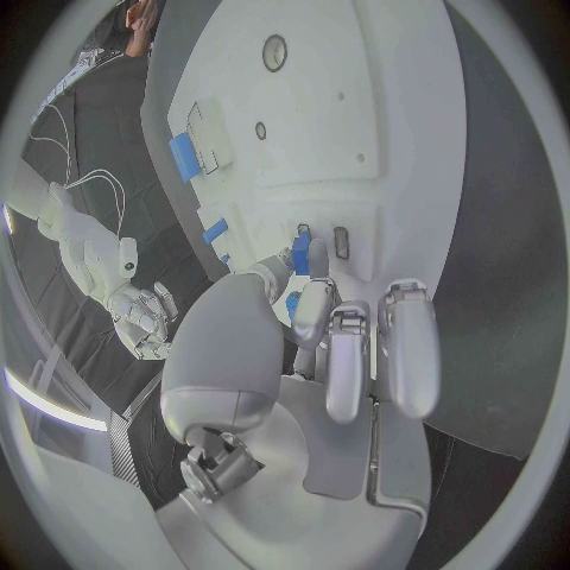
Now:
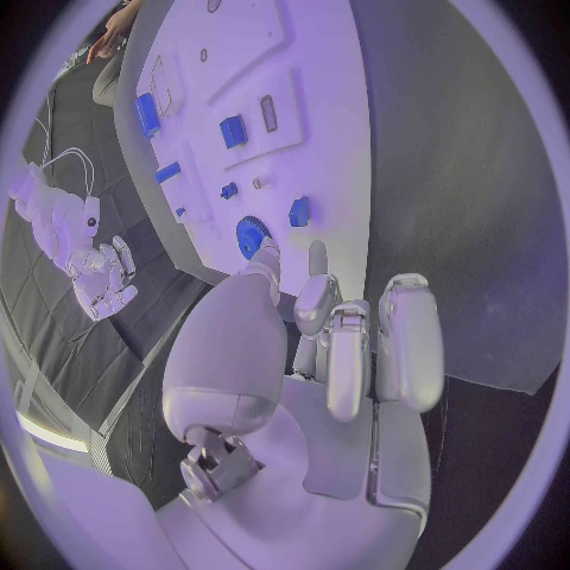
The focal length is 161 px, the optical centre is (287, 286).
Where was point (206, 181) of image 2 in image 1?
[256, 246]
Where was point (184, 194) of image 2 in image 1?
[231, 248]
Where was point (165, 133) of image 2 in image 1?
[208, 182]
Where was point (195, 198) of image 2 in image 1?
[243, 256]
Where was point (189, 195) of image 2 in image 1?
[236, 250]
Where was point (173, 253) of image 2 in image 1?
[208, 269]
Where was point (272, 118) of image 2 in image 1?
[344, 247]
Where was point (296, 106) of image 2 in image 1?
[372, 251]
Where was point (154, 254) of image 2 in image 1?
[185, 256]
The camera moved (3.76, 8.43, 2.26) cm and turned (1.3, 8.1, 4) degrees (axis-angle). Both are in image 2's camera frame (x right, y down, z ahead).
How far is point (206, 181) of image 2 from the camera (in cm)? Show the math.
Same point in image 1: (256, 246)
Lens distortion: too large to triangulate
Estimated depth ≈ 19.8 cm
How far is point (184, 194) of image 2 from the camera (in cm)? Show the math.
Same point in image 1: (231, 248)
Lens distortion: too large to triangulate
Estimated depth ≈ 22.6 cm
